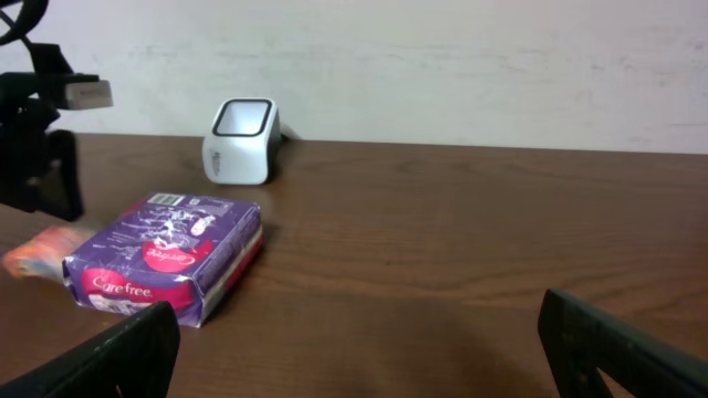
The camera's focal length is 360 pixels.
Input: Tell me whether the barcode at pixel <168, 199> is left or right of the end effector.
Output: Left
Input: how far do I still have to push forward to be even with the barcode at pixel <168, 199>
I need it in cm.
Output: Roughly 24 centimetres
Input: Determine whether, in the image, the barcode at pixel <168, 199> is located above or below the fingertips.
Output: Above
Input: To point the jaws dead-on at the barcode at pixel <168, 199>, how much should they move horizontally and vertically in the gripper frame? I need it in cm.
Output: 18 centimetres left and 8 centimetres down
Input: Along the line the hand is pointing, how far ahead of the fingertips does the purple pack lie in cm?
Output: Roughly 16 centimetres
